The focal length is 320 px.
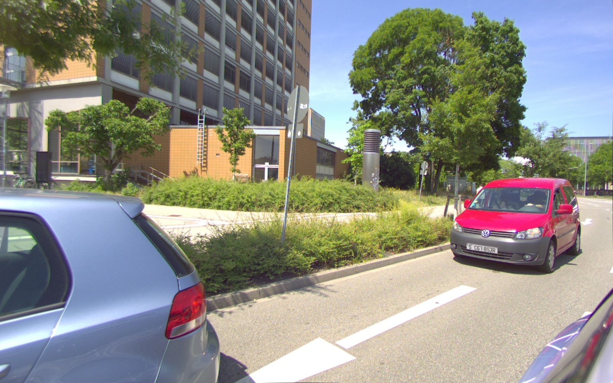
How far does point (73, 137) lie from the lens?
19101 millimetres

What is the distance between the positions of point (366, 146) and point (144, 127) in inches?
559

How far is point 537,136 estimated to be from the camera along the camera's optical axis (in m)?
18.6

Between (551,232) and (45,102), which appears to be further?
(45,102)

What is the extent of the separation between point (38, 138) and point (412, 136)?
108 ft

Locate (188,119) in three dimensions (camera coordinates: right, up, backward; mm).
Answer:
(-11821, 6806, -32784)

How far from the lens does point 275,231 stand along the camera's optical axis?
230 inches

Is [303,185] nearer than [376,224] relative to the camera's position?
No

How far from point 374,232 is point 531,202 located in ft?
12.6

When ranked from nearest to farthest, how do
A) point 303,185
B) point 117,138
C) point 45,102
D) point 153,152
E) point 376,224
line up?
point 376,224, point 303,185, point 117,138, point 153,152, point 45,102

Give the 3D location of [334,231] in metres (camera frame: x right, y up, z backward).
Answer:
(0.68, -0.91, -6.81)

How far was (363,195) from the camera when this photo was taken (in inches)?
631

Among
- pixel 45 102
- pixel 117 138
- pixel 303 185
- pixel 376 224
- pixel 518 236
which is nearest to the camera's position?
pixel 518 236

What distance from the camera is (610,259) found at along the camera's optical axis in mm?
6933

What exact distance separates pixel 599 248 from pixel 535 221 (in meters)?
4.45

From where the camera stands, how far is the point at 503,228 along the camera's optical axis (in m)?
5.84

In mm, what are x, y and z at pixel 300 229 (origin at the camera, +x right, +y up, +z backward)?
(-40, -722, -5798)

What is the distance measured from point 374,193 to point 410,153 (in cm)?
1471

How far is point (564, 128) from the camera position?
87.7 feet

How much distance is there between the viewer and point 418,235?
25.3ft

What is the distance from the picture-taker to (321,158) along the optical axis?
2966 centimetres

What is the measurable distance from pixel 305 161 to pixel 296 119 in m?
20.5

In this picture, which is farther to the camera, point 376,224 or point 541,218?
point 376,224
